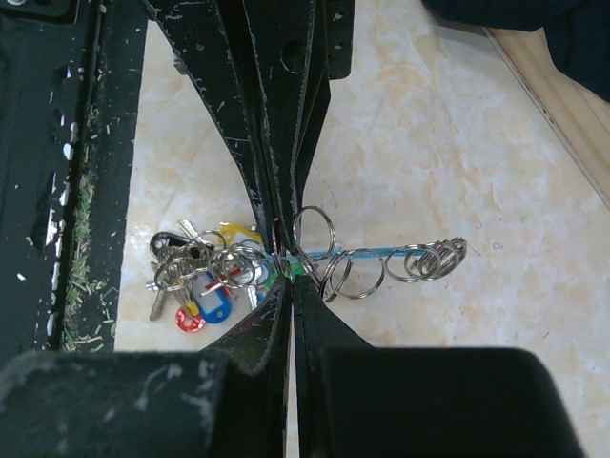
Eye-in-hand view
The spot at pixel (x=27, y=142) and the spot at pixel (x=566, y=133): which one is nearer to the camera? the spot at pixel (x=27, y=142)
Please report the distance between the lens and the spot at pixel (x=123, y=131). roughly 11.6 in
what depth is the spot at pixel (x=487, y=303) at roughly 12.7 in
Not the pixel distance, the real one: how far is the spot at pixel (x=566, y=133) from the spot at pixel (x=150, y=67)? roughly 14.6 in
